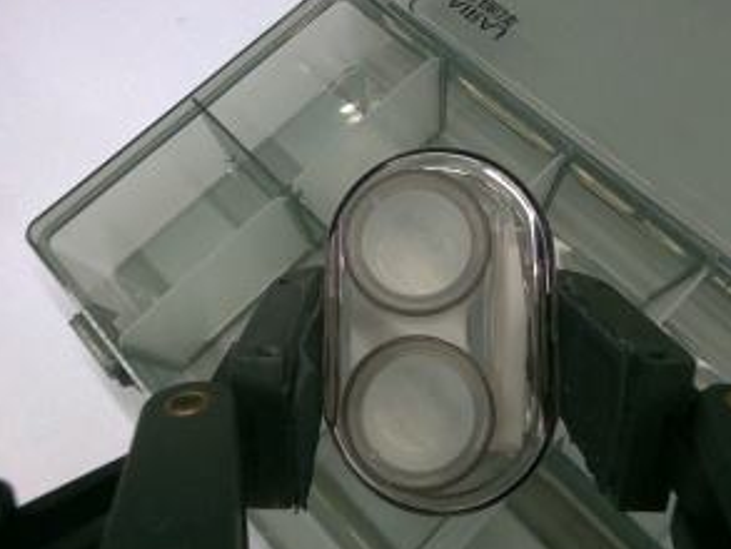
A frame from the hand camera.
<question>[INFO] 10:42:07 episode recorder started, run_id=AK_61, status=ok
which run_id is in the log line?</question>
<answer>The run_id is AK_61.</answer>
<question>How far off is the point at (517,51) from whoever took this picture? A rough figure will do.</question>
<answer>About 8 inches.</answer>
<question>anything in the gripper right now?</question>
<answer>a clear oval case</answer>
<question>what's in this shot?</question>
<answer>A wrist or gripper camera view looking down at dark jaws and a small clear case, with a see-through divided plastic box on a white surface below.</answer>
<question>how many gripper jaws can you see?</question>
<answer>There are two gripper jaws in view.</answer>
